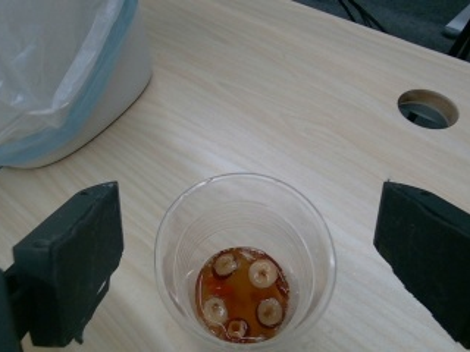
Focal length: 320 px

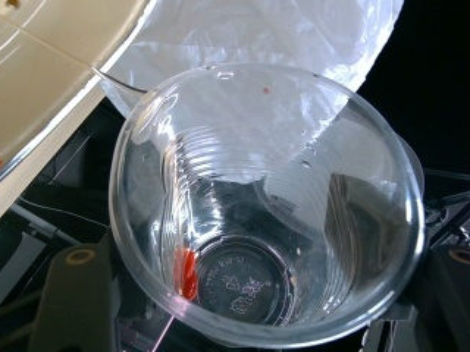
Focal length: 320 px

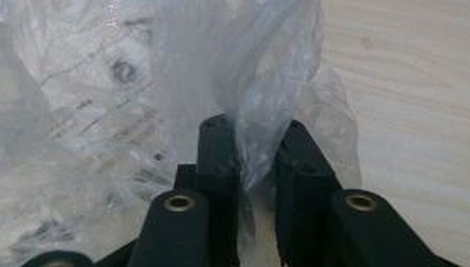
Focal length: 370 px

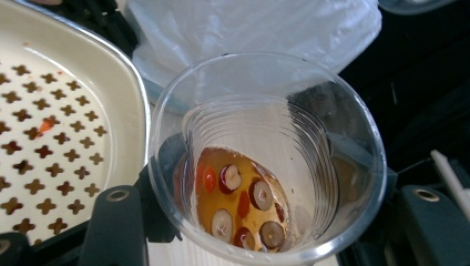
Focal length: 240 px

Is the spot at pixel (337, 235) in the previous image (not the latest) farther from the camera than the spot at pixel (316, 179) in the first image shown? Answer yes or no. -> no
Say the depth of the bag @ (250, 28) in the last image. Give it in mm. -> 193 mm
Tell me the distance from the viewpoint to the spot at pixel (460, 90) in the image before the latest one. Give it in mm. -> 173 mm
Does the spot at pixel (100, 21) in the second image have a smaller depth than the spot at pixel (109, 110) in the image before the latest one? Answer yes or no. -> no
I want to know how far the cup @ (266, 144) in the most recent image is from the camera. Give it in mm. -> 165 mm
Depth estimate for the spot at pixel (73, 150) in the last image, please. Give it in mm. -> 136 mm
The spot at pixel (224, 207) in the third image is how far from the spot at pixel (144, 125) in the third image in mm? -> 103 mm
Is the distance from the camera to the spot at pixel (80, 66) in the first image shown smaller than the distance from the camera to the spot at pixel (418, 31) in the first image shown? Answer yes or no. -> yes
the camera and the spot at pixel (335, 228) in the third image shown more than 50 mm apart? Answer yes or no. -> yes
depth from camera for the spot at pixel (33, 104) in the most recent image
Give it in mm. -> 133 mm
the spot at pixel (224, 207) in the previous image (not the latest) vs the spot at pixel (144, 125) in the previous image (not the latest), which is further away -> the spot at pixel (144, 125) in the previous image (not the latest)
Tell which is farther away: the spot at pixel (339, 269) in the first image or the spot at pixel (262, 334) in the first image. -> the spot at pixel (339, 269) in the first image
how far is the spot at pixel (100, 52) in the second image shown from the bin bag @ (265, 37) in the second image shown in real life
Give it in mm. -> 224 mm
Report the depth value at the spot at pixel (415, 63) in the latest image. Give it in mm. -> 1307 mm
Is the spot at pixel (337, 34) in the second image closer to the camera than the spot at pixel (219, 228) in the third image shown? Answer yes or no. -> no
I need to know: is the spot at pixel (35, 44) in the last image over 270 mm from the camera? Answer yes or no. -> no
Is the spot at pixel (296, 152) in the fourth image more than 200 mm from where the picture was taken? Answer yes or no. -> no
